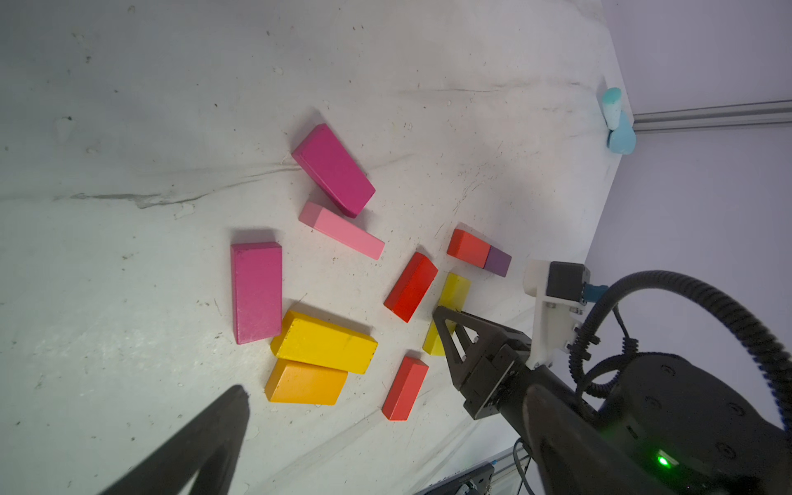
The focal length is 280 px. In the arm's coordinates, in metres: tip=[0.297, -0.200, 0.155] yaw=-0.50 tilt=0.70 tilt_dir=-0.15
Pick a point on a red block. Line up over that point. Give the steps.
Red block: at (411, 375)
Spot straight below the gripper: (277, 287)
Gap right in the picture ~ 0.128 m
Gap up in the picture ~ -0.130 m
Picture right, in the arm's axes = (cos(yaw), sin(yaw)) = (cos(-0.50), sin(-0.50)) = (0.878, -0.479)
Picture up, in the arm's axes = (-sin(yaw), cos(yaw)) = (0.479, 0.878)
Move = gap right * picture right + gap up * picture up = 0.128 * (0.878, -0.479) + (-0.130) * (0.479, 0.878) = (0.050, -0.175) m
Goal = tip + move = (0.297, -0.200) + (0.050, -0.175) = (0.347, -0.375) m
Length of the move = sqrt(0.050**2 + (-0.175)**2) = 0.182 m
Already lined up (within 0.02 m)? 0.182 >= 0.02, so no
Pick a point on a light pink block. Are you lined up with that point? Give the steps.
Light pink block: at (317, 217)
Spot straight below the gripper: (277, 287)
Gap right in the picture ~ 0.026 m
Gap up in the picture ~ 0.044 m
Picture right, in the arm's axes = (cos(yaw), sin(yaw)) = (cos(-0.50), sin(-0.50)) = (0.878, -0.479)
Picture up, in the arm's axes = (-sin(yaw), cos(yaw)) = (0.479, 0.878)
Move = gap right * picture right + gap up * picture up = 0.026 * (0.878, -0.479) + 0.044 * (0.479, 0.878) = (0.044, 0.026) m
Goal = tip + move = (0.297, -0.200) + (0.044, 0.026) = (0.341, -0.174) m
Length of the move = sqrt(0.044**2 + 0.026**2) = 0.051 m
Lined up (within 0.02 m)? 0.051 >= 0.02, so no
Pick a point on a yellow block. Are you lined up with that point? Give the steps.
Yellow block: at (312, 341)
Spot straight below the gripper: (277, 287)
Gap right in the picture ~ 0.021 m
Gap up in the picture ~ -0.047 m
Picture right, in the arm's axes = (cos(yaw), sin(yaw)) = (cos(-0.50), sin(-0.50)) = (0.878, -0.479)
Picture up, in the arm's axes = (-sin(yaw), cos(yaw)) = (0.479, 0.878)
Move = gap right * picture right + gap up * picture up = 0.021 * (0.878, -0.479) + (-0.047) * (0.479, 0.878) = (-0.004, -0.051) m
Goal = tip + move = (0.297, -0.200) + (-0.004, -0.051) = (0.293, -0.251) m
Length of the move = sqrt((-0.004)**2 + (-0.051)**2) = 0.051 m
Lined up (within 0.02 m)? 0.051 >= 0.02, so no
